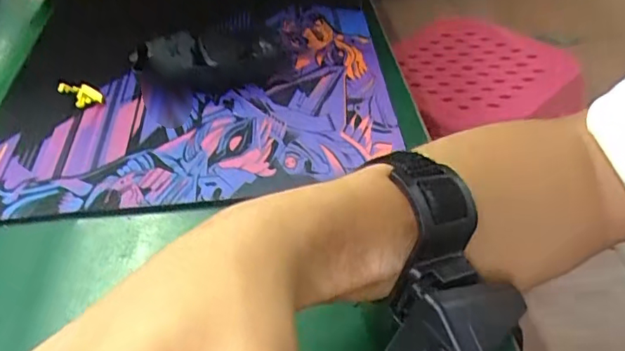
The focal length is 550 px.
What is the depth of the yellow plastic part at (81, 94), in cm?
41.0
